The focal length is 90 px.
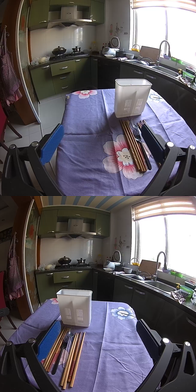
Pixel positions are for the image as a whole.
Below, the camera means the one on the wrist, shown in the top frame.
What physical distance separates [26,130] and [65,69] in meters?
1.280

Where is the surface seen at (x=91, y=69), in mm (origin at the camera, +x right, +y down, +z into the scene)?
(-147, -632, 1967)

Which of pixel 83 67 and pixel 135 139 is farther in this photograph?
pixel 83 67

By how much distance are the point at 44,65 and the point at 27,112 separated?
862mm

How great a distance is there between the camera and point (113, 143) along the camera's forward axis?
0.288 metres

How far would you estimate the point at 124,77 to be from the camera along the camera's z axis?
1263 mm

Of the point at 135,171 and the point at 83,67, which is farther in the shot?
the point at 83,67

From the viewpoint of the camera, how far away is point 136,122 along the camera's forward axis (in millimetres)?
364

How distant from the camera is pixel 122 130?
1.101 ft

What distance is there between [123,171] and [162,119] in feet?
1.024

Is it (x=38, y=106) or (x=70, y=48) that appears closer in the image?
(x=38, y=106)

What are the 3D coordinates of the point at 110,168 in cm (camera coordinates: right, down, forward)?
(3.5, 20.4, 20.9)

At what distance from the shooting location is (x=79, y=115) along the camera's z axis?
1.352 feet

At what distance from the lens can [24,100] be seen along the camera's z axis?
3.256 ft

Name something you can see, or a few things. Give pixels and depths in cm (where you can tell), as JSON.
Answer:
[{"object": "white slotted utensil holder", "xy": [132, 98], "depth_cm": 33.8}, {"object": "black fork", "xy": [138, 139], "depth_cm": 29.2}, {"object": "clear plastic spoon", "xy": [134, 122]}, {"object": "purple flowered tablecloth", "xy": [88, 123], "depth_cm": 37.0}]

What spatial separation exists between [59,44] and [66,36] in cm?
24.9

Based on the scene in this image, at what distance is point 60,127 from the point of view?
10.4cm

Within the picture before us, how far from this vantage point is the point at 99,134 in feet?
1.056
